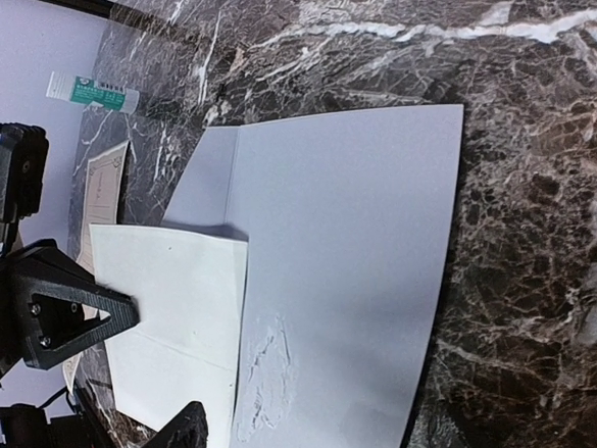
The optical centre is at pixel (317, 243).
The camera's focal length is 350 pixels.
> State the position of the small white-and-green tube relative to the fingertips of the gripper as x, y, z values in mm, with the camera axes being x right, y down, z forward.
(-214, -186, 132)
> Where would the green label be in the camera's coordinate system (x right, y down, z forward)? Give x, y, z in mm.
(-201, -132, 241)
